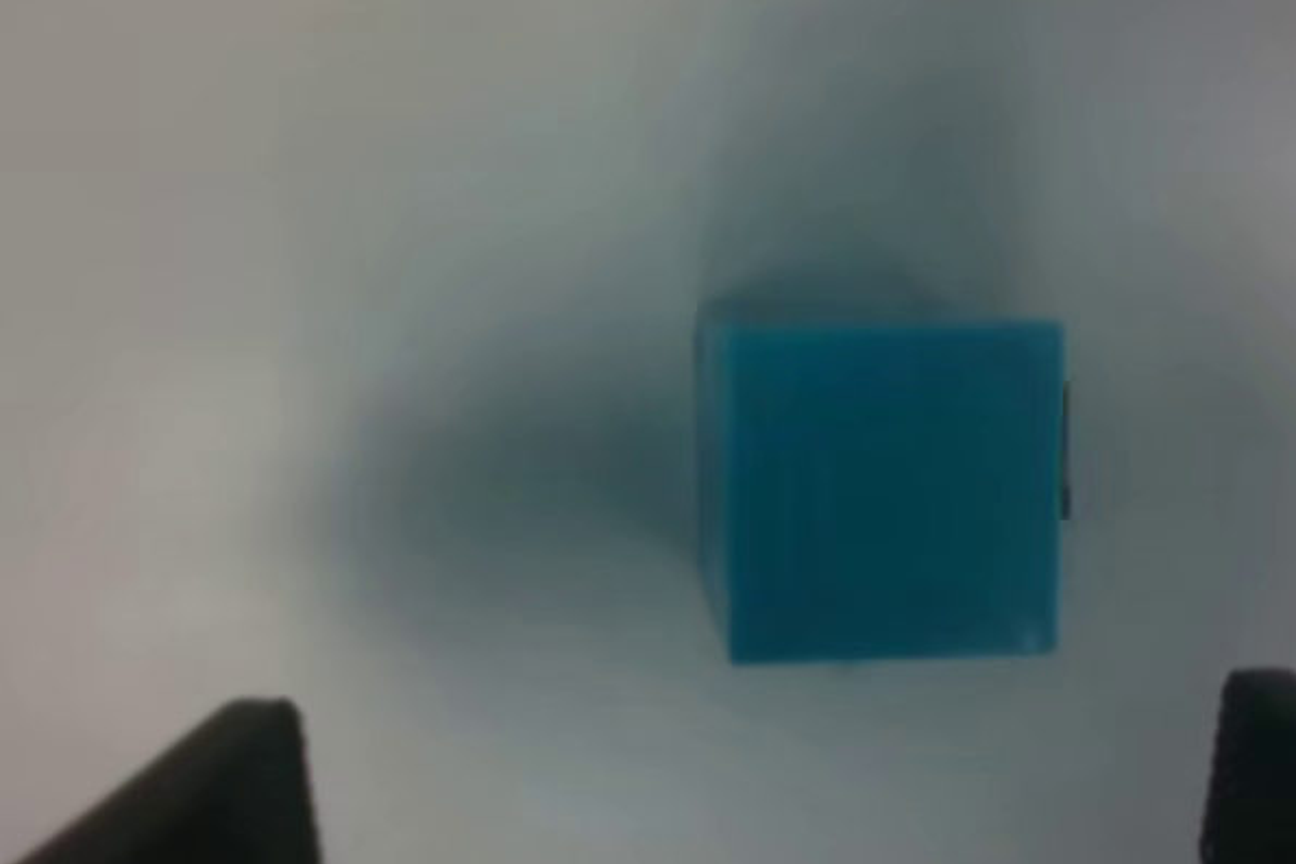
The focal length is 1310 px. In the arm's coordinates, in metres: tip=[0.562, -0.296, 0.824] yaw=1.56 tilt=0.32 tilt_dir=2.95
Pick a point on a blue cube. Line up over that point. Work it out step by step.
Blue cube: at (883, 484)
Spot straight below the gripper: (714, 658)
Offset right in the picture ≈ 0.019 m
Offset up in the picture ≈ 0.021 m
Picture right, in the arm's axes = (cos(yaw), sin(yaw)) = (cos(1.56), sin(1.56)) = (0.011, 1.000)
Picture up, in the arm's axes = (-sin(yaw), cos(yaw)) = (-1.000, 0.011)
Move = offset right × picture right + offset up × picture up = 0.019 × (0.011, 1.000) + 0.021 × (-1.000, 0.011) = (-0.021, 0.019) m
Goal = tip + move = (0.562, -0.296) + (-0.021, 0.019) = (0.541, -0.277) m
Length of the move = √((-0.021)² + 0.019²) = 0.028 m
Lined up to begin with (within 0.02 m)? 0.028 ≥ 0.02, so no
